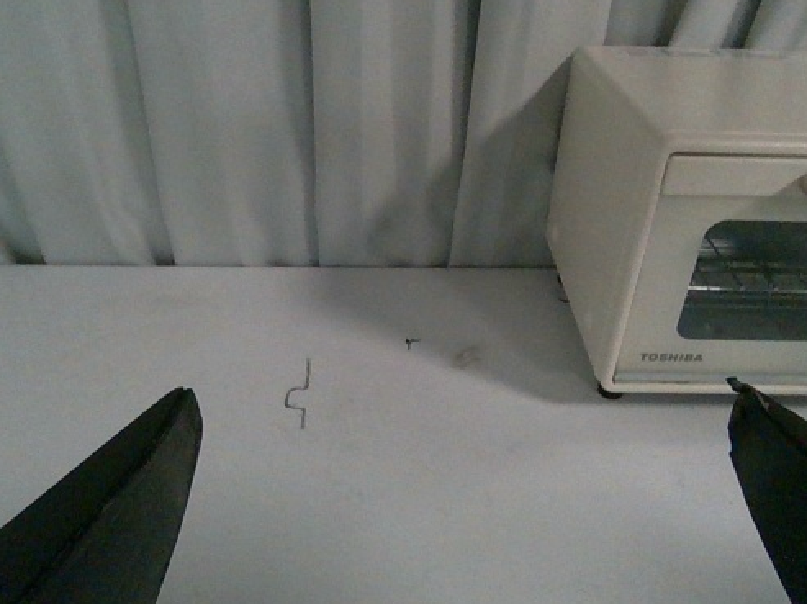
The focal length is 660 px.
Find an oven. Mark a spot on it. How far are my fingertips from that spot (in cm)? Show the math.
Where the fingertips would meet: pixel (449, 394), depth ≈ 10.2 cm
Oven: pixel (737, 215), depth ≈ 36.1 cm
Ahead = object depth - fingertip depth = 36.1 - 10.2 = 25.9 cm
Right of the fingertips ≈ 18.3 cm
Down from the fingertips ≈ -4.4 cm
Total distance = √(ahead² + right² + down²) = √(25.9² + 18.3² + (-4.4)²) = 32.0 cm
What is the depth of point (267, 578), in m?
0.347
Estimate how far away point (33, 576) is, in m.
0.063
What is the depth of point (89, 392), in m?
0.462
